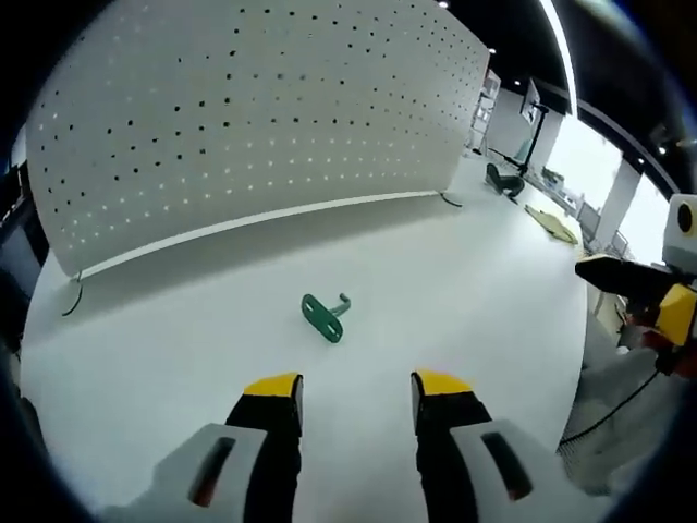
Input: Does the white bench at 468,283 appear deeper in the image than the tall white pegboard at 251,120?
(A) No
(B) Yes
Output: B
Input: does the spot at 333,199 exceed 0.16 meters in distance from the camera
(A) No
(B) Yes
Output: B
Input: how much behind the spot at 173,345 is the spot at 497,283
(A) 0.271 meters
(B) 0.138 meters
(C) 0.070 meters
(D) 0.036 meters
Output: B
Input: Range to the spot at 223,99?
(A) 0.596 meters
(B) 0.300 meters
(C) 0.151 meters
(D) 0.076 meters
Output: C
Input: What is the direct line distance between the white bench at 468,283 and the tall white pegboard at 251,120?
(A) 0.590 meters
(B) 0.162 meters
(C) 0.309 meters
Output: C
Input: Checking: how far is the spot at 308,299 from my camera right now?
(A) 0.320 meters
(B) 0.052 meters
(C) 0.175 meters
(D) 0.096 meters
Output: C
